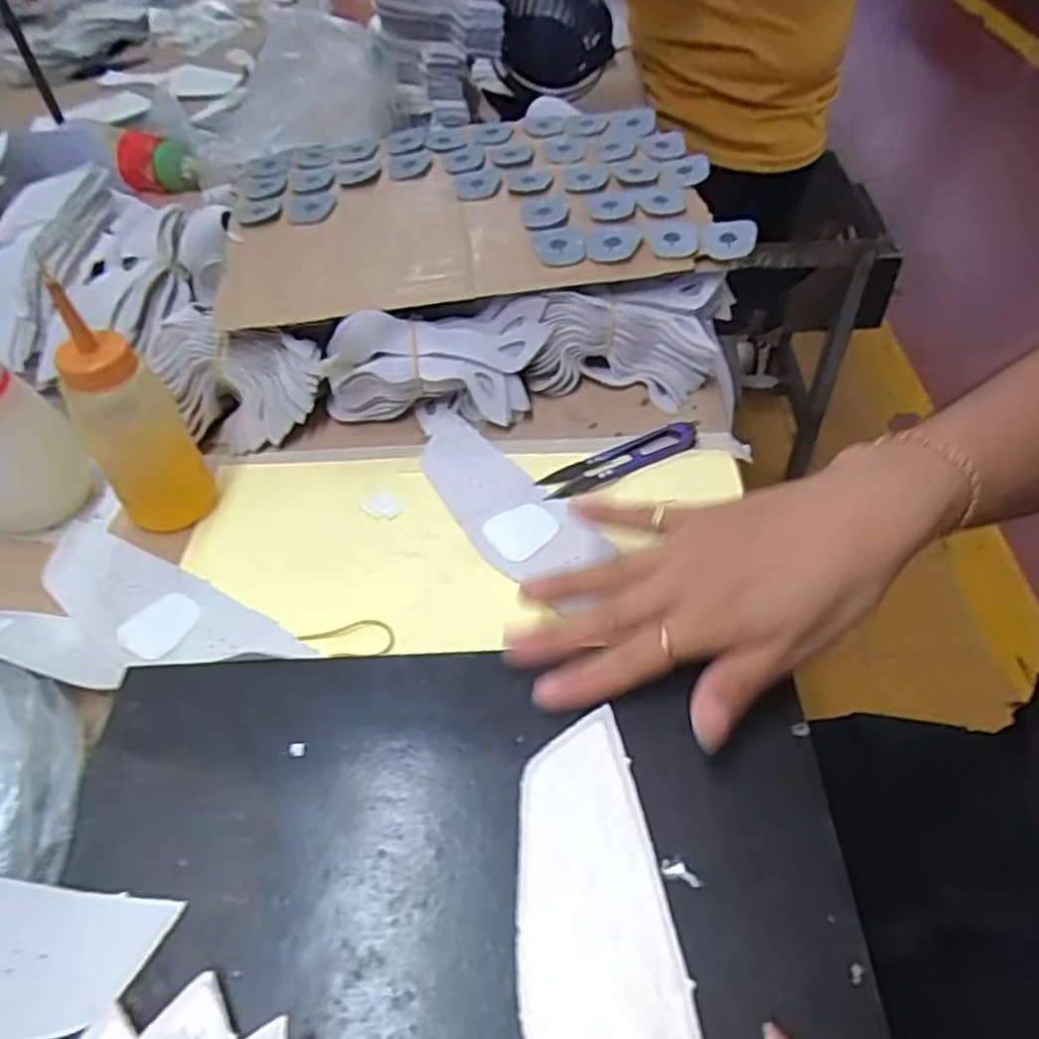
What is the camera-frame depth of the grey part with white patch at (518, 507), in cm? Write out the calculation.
Edge pixels: (424, 417), (602, 560)
Real span parallel to the image plane ≈ 13.3 cm
Apparent span = √((602 - 424)² + (560 - 417)²) = 228 px
Focal length ≈ 750 px
Depth = focal length × real span / apparent span = 750 × 13.3 / 228 = 43.8 cm
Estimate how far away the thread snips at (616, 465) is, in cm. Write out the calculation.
Edge pixels: (545, 491), (697, 430)
Real span parallel to the image plane ≈ 9.8 cm
Apparent span = √((697 - 545)² + (491 - 430)²) = 164 px
Depth = focal length × real span / apparent span = 750 × 9.8 / 164 = 44.8 cm
